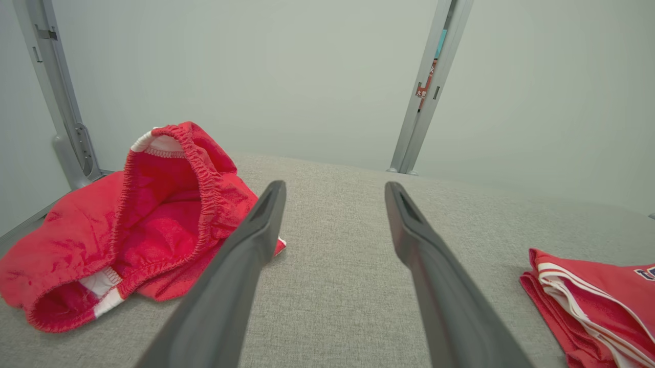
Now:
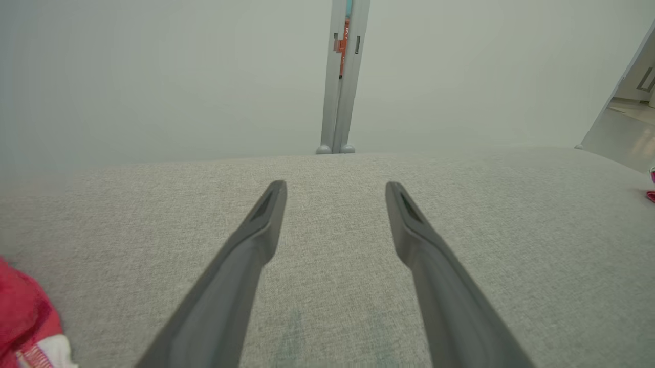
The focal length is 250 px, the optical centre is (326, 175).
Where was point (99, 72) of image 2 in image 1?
[246, 91]
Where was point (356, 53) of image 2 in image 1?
[434, 98]
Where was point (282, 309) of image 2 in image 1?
[375, 244]
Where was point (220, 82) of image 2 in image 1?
[324, 108]
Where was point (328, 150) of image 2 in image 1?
[395, 173]
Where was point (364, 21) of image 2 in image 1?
[445, 75]
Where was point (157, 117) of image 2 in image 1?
[275, 126]
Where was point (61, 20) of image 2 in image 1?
[233, 54]
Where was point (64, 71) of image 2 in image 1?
[225, 87]
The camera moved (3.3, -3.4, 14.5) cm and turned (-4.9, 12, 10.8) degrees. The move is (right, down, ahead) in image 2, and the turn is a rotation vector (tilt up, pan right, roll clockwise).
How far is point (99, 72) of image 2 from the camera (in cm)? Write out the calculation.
In image 1: (246, 91)
Lens distortion: too large to triangulate
Depth ≈ 45.9 cm
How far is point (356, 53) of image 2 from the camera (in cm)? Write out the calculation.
In image 1: (434, 98)
Lens distortion: small
Corrected for the turn = (434, 98) rotated by (4.9, -12, -10.8) degrees = (362, 66)
Shift in y = 66 - 53 = 13 px
Pixels from centre = 66 - 175 = -109 px
Depth = (focal length · move down - pixels from centre · move ahead) / shift = (250 · (-3.4) - (-109) · 14.5) / 13 = (-850 - (-1580.5)) / 13 = 730.5 / 13 = 56.2 cm
